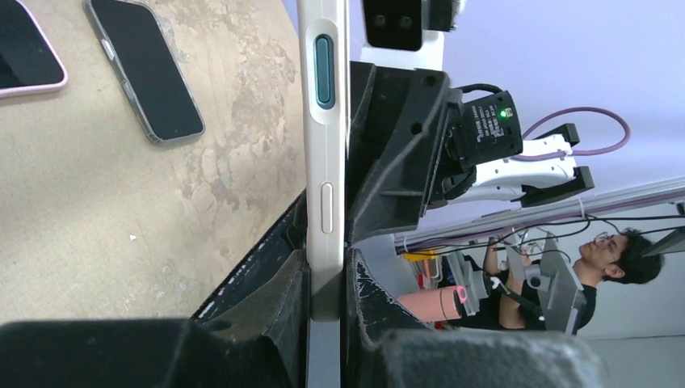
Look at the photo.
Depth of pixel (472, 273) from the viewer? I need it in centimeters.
~145.4cm
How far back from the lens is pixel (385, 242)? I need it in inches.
~32.9in
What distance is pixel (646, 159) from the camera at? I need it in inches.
~25.8in
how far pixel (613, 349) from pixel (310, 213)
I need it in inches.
~142.0in
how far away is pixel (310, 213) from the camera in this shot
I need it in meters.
~0.111m
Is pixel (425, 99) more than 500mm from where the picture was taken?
No
